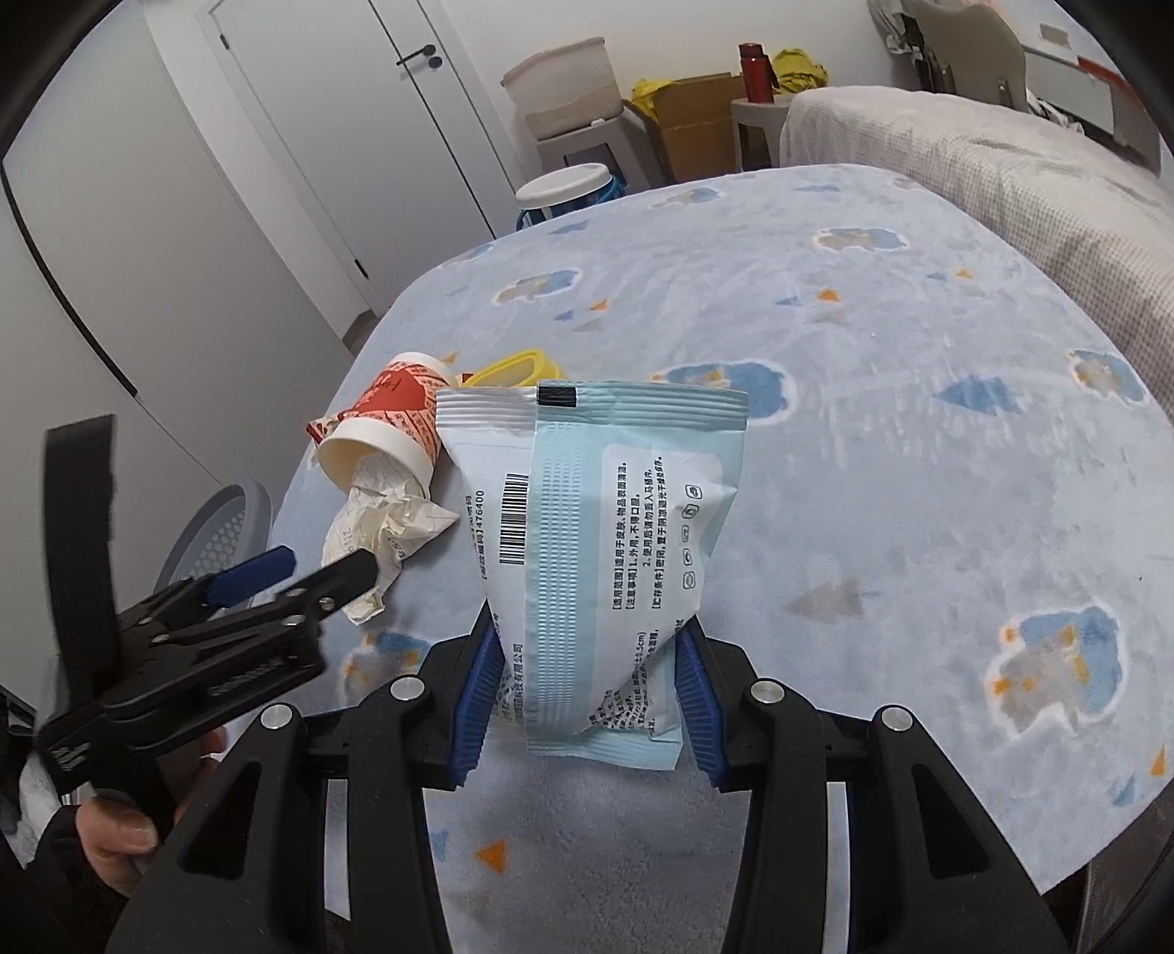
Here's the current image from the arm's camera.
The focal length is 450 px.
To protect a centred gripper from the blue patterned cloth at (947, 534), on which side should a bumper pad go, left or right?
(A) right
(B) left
(A) right
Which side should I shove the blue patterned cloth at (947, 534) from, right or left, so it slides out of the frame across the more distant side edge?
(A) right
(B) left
(A) right
